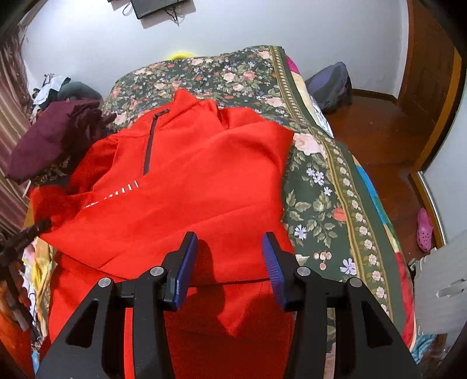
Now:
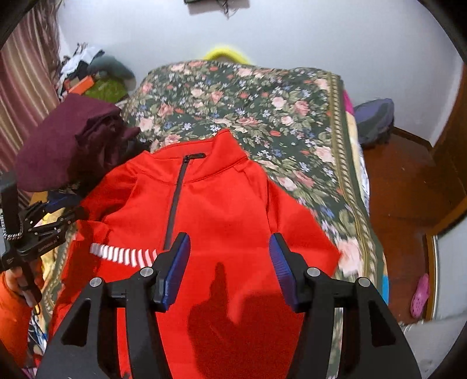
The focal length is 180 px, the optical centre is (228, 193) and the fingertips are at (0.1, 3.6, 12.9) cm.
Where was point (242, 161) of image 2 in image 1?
[199, 103]
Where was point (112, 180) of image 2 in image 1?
[97, 149]
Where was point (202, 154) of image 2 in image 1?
[167, 109]
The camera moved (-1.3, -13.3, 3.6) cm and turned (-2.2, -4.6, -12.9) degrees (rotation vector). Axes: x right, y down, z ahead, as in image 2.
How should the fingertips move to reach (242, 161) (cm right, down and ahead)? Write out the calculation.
Match in image 1: (199, 103)
Lens distortion: too large to triangulate
Depth by eye ≈ 25.2 cm
Right of the camera = (x - centre x) × depth / focal length = (242 - 228) × 25.2 / 180 = 2.0 cm
Down from the camera = (y - centre y) × depth / focal length = (161 - 193) × 25.2 / 180 = -4.5 cm
Offset = (right, down, depth) - fingertips = (2.0, -4.5, 25.2) - (0.1, 3.6, 12.9) = (1.9, -8.1, 12.3) cm
If I closed now, would that point be between the fingertips? no
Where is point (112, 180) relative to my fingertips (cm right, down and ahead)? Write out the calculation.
Match in image 1: (97, 149)
Lens distortion: too large to triangulate
Depth by eye ≈ 26.7 cm
Right of the camera ≈ -20.3 cm
Down from the camera ≈ -2.2 cm
Offset = (right, down, depth) - fingertips = (-20.3, -2.2, 26.7) - (0.1, 3.6, 12.9) = (-20.4, -5.8, 13.8) cm
If I closed now, would that point be between the fingertips? no
